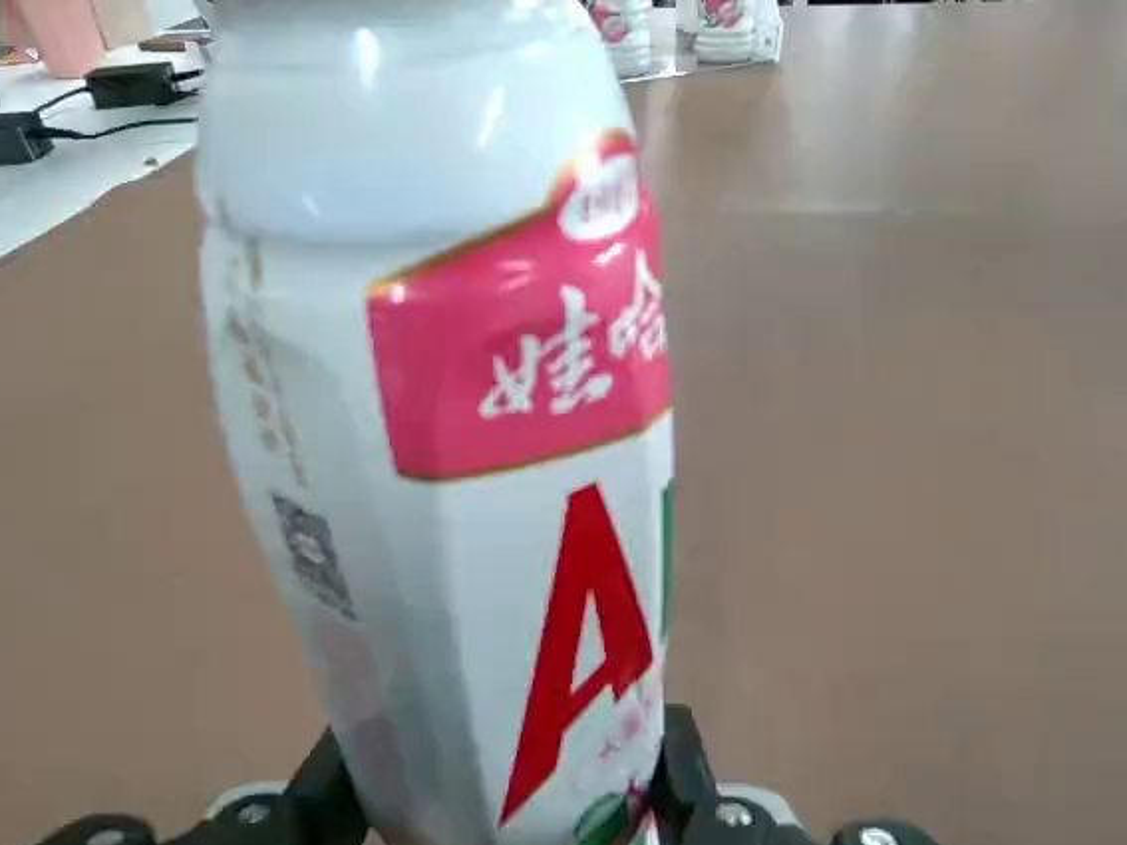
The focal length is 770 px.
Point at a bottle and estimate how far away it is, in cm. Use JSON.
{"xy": [434, 329], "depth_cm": 6.5}
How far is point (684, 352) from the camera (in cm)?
35.5
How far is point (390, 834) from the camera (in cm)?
12.0
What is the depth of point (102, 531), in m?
0.281
